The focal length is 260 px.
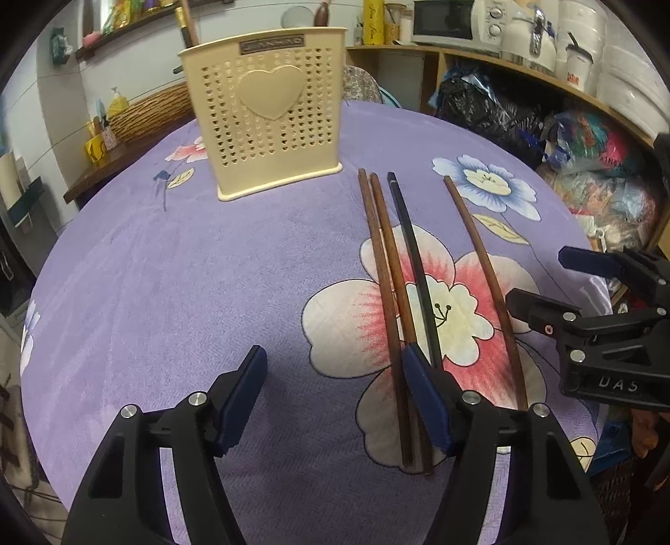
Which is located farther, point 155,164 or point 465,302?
point 155,164

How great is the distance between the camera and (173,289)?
157 millimetres

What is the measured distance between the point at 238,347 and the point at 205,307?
0.126ft

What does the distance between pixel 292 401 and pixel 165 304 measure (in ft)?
0.364

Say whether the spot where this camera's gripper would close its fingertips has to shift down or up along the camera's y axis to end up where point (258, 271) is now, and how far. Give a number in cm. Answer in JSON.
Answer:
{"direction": "up", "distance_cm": 4.1}

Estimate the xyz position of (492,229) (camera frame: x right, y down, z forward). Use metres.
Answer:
(0.139, -0.046, 0.194)

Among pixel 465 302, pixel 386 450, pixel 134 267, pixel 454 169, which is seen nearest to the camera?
pixel 386 450

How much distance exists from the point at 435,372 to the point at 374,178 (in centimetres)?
20.0

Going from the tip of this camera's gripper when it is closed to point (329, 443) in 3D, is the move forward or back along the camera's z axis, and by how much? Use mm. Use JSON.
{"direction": "back", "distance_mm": 31}

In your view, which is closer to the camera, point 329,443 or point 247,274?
point 329,443

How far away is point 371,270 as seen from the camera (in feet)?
0.540

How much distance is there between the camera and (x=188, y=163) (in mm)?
304

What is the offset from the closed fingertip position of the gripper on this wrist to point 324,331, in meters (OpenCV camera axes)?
(-0.006, -0.008, 0.007)

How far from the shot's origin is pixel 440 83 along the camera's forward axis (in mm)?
609

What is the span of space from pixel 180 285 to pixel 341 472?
155 mm

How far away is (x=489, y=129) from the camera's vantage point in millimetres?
525

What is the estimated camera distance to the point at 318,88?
0.582 ft

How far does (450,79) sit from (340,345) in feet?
2.739

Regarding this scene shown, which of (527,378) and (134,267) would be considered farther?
(134,267)

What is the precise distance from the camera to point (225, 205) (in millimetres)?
220

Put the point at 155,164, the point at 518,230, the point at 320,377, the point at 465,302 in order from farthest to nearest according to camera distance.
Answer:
the point at 155,164, the point at 518,230, the point at 465,302, the point at 320,377

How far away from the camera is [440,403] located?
2.77 inches

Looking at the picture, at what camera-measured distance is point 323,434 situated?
10.2 centimetres

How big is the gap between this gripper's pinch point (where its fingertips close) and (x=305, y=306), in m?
0.031

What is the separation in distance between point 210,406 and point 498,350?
0.145m

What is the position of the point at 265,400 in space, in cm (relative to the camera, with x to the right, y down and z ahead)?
(-3.4, 5.8, 11.3)

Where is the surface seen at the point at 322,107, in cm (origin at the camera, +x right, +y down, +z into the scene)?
(-1.2, -15.7, 19.4)
